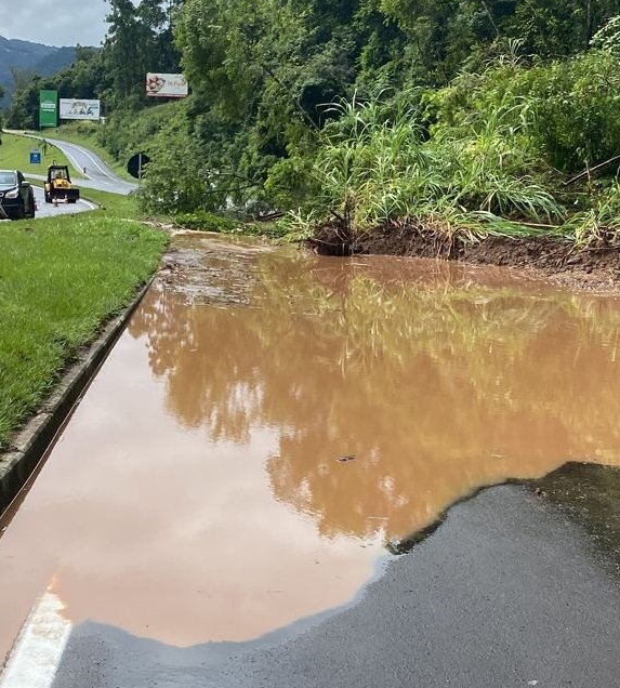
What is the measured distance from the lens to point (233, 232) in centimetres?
2459

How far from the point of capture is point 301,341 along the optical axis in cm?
961

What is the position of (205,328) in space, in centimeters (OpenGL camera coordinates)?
(-120, 19, -1039)

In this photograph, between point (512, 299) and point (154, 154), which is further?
point (154, 154)

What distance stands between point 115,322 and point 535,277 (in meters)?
7.97

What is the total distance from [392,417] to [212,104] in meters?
21.5

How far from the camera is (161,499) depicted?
508cm

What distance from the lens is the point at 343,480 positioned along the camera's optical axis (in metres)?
5.32

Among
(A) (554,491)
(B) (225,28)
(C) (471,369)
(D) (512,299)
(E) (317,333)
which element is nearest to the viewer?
(A) (554,491)

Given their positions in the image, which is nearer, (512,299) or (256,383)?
(256,383)

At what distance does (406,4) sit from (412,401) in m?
33.6

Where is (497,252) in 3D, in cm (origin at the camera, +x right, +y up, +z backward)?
(355, 173, -1673)

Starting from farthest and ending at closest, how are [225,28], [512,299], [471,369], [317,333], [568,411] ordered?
[225,28]
[512,299]
[317,333]
[471,369]
[568,411]

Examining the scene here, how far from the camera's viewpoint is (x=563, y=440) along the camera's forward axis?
597 centimetres

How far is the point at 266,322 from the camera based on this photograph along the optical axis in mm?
10709

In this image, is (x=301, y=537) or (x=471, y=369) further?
(x=471, y=369)

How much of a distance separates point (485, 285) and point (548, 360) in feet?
19.4

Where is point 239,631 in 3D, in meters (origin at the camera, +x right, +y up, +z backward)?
(-0.27, -1.12, -3.57)

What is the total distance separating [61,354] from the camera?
750cm

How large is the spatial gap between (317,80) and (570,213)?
30.3m

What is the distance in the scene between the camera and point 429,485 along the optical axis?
518 cm

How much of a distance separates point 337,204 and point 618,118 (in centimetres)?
620

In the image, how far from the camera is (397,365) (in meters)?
8.39
